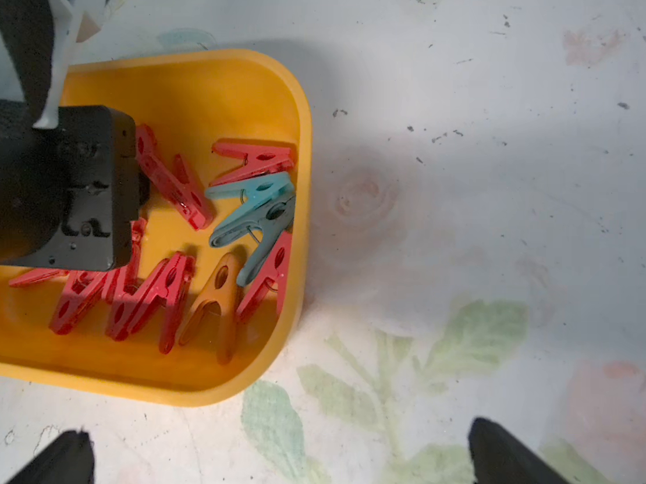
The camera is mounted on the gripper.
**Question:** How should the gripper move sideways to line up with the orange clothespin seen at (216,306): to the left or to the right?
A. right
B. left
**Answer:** B

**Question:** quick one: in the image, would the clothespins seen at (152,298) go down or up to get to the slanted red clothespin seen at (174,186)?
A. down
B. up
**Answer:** B

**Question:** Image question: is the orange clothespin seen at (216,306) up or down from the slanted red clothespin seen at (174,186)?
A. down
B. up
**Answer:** A

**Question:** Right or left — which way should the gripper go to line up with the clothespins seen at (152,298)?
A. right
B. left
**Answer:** B

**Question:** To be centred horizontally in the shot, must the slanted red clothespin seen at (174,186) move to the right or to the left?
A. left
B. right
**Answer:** B

